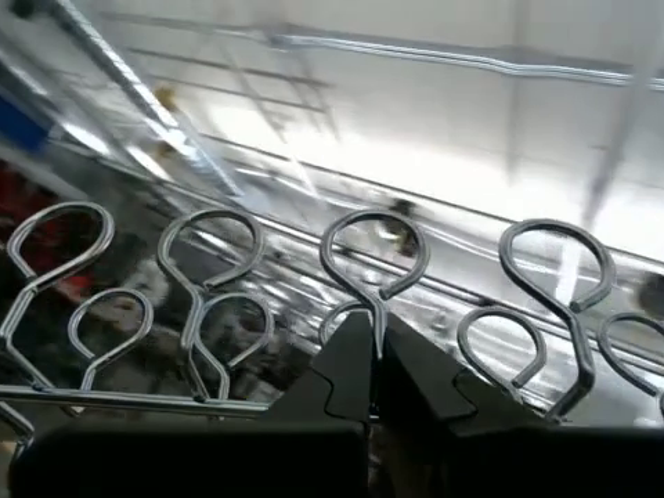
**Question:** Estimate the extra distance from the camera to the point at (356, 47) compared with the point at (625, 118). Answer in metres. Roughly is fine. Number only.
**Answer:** 0.5

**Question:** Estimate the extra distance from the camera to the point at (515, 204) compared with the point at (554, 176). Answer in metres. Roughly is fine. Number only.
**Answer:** 0.5

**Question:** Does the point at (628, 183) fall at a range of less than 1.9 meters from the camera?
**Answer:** no

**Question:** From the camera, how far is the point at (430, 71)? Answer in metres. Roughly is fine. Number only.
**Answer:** 2.6

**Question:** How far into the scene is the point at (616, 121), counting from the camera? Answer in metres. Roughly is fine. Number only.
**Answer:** 2.3

